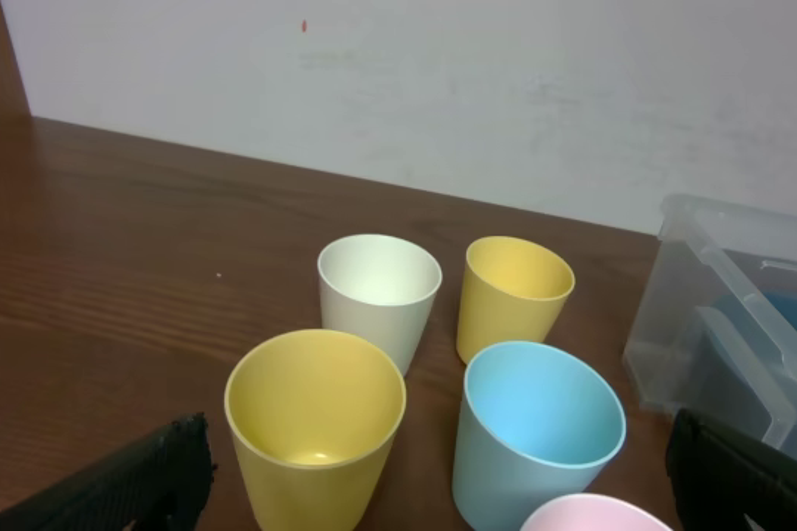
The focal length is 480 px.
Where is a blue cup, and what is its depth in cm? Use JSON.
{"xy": [542, 421], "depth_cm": 27.1}
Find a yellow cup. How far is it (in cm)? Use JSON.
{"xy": [520, 278], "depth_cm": 35.8}
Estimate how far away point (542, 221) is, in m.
0.588
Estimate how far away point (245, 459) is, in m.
0.189
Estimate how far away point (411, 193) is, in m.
0.597
